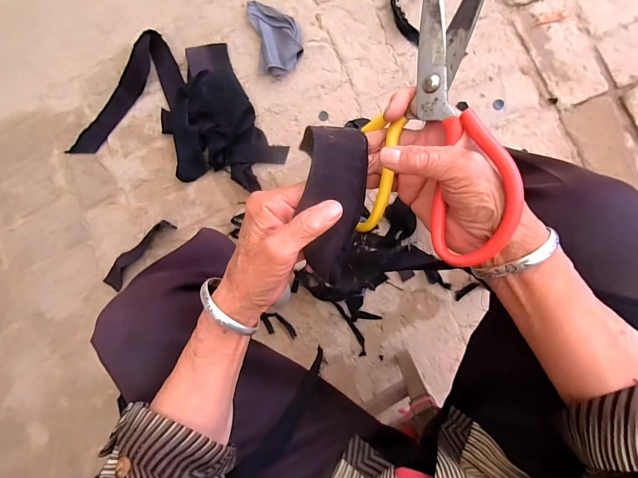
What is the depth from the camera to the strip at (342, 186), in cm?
25.7
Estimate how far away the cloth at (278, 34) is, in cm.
76.0
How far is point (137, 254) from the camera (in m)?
0.799
